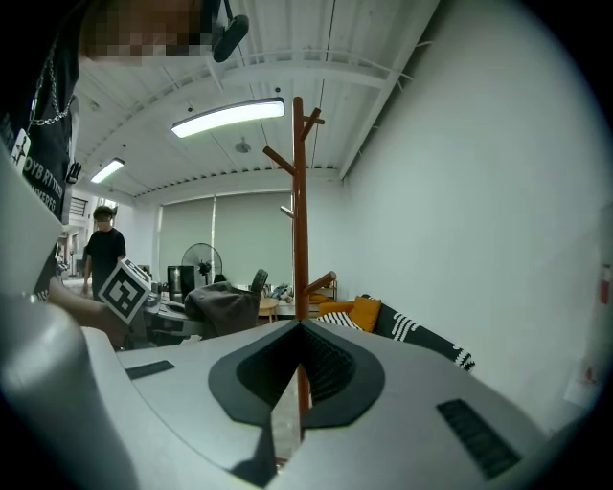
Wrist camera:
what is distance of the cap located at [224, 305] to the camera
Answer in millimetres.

191

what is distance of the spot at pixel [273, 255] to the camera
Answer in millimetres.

2718

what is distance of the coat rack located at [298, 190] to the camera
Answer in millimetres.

326

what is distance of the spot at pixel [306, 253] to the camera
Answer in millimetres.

321

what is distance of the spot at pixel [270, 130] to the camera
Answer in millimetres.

1596

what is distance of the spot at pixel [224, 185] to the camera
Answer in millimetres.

2563

